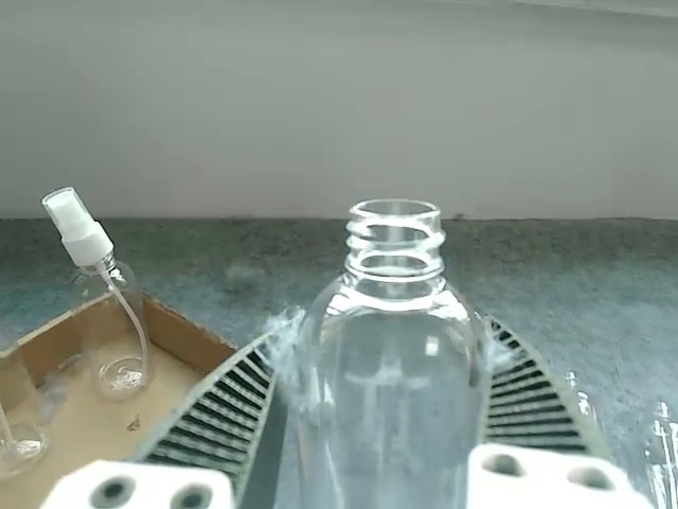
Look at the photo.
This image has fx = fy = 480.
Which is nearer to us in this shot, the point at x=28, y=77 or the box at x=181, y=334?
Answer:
The box at x=181, y=334.
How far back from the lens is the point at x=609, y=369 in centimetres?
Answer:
Approximately 37.8 cm.
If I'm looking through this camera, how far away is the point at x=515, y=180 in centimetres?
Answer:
Approximately 55.1 cm.
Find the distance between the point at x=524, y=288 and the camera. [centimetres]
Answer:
Approximately 45.6 cm.
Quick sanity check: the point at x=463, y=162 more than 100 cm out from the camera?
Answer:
No.
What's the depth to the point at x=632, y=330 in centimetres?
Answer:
Approximately 41.7 cm.
